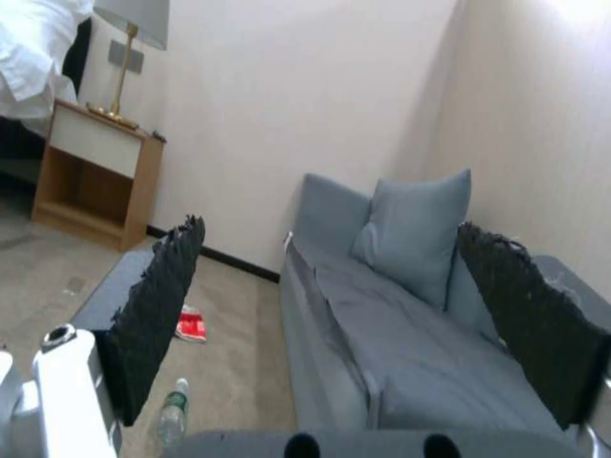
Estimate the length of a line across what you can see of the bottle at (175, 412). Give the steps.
True size ≈ 5.7 cm
Endpoints: (160, 410), (187, 415)
Size in pixels = √((187 − 160)² + (415 − 410)²) = 27 px
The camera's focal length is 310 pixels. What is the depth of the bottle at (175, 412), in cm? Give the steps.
Distance = focal length × true size ÷ size in pixels = 310 × 5.7 ÷ 27 = 65.4 cm
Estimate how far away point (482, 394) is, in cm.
64.0
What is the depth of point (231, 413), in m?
0.856
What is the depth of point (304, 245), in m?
1.486
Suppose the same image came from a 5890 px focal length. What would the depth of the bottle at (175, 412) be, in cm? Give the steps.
Distance = focal length × true size ÷ size in pixels = 5890 × 5.7 ÷ 27 = 1243.4 cm
